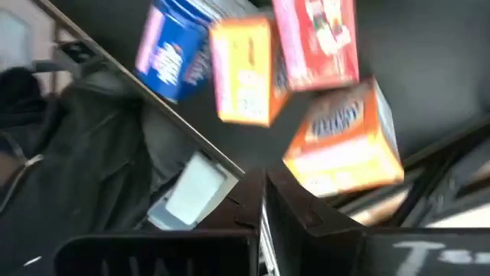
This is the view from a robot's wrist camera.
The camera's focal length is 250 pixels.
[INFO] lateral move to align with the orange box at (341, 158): 59 millimetres right
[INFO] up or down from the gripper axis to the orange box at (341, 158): down
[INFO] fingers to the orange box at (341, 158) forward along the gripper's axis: 63 millimetres
